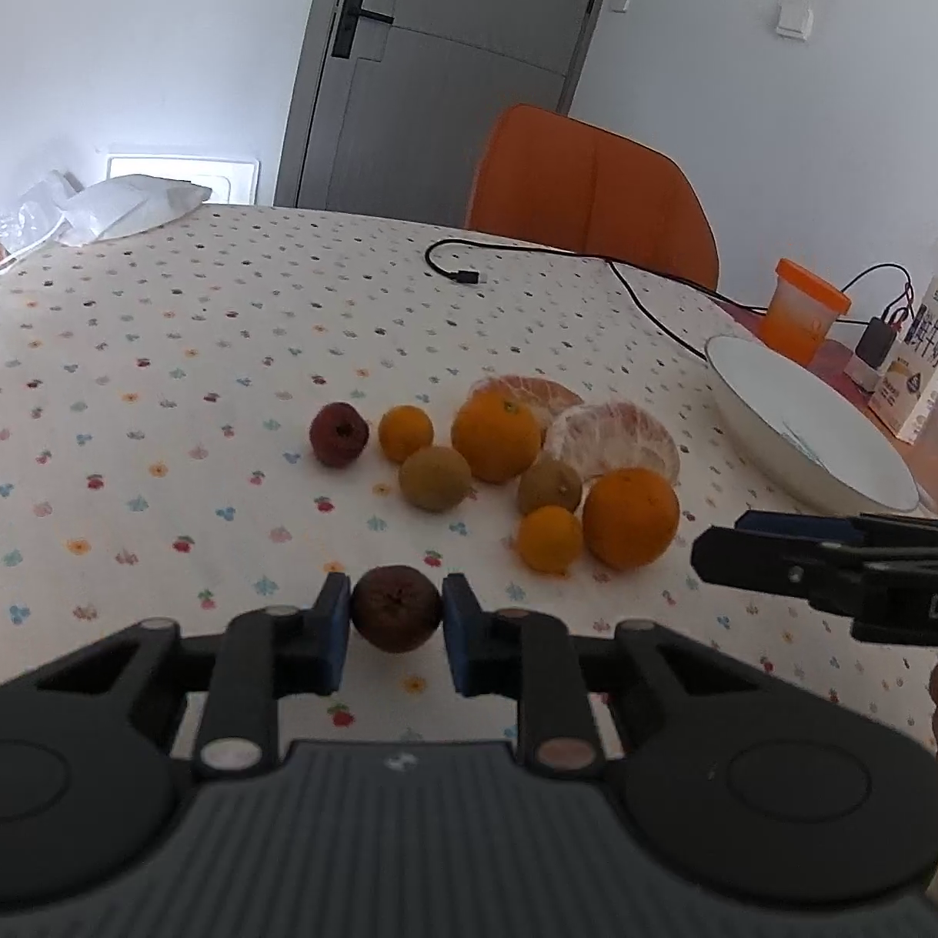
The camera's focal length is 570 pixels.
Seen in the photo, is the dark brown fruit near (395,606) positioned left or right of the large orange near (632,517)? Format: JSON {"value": "left"}
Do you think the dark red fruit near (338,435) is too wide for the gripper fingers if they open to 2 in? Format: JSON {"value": false}
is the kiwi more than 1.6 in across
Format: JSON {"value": false}
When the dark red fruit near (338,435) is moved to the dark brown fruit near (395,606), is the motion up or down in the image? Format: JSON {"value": "down"}
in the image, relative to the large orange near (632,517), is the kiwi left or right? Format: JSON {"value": "left"}
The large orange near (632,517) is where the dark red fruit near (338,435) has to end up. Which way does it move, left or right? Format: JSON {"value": "right"}
